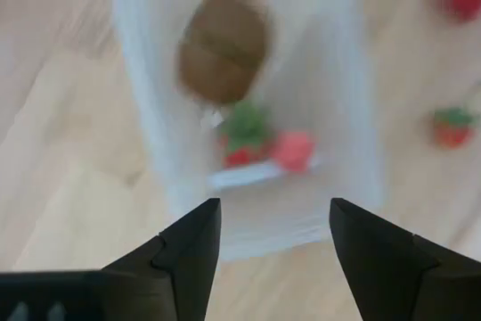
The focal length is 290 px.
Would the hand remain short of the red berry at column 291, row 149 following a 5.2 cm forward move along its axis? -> Yes.
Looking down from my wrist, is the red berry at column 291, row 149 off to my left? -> No.
